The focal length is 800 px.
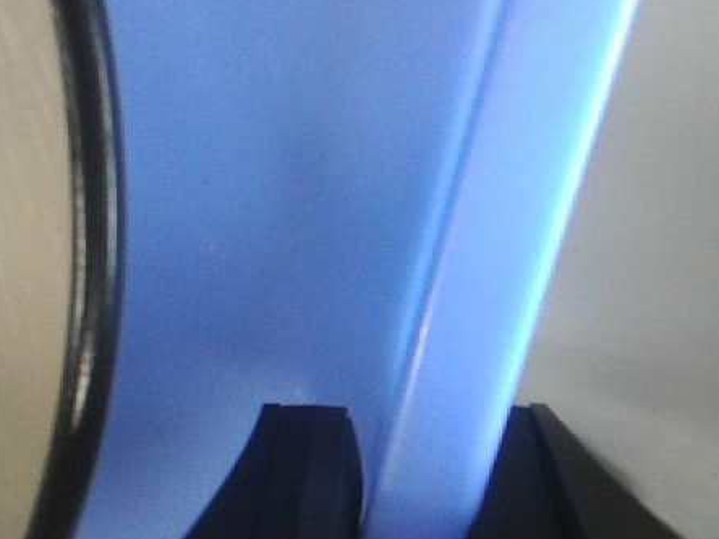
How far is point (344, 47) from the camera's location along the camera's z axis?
0.16m

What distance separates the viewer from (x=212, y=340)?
0.16 m

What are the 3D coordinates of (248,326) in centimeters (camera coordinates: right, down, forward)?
(-2.2, 1.1, 16.3)

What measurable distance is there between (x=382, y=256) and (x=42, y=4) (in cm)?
7.1

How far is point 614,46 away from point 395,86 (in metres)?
0.07

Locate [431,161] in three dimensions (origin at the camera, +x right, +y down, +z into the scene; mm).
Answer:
(13, -20, 144)

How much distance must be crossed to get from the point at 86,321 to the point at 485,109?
75 millimetres

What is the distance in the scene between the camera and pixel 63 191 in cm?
12.7

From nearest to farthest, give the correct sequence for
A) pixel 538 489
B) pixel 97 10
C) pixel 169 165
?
pixel 538 489 < pixel 97 10 < pixel 169 165

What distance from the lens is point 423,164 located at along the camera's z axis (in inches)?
5.77

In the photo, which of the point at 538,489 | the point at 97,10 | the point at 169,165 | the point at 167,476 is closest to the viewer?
the point at 538,489

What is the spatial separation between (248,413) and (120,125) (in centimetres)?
5.9

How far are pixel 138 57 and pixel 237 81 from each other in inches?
0.90

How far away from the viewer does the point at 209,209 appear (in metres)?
0.18

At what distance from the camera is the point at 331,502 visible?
8.5 cm

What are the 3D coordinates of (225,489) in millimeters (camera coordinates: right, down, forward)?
(-14, 24, 89)

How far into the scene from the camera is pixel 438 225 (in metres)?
0.10

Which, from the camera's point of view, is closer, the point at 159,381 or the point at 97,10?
the point at 97,10

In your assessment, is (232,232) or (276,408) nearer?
(276,408)

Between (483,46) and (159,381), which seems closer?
(483,46)

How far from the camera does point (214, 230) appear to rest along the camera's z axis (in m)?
0.17

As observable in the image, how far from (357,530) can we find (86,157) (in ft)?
0.23

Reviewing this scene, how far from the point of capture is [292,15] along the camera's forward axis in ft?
0.54
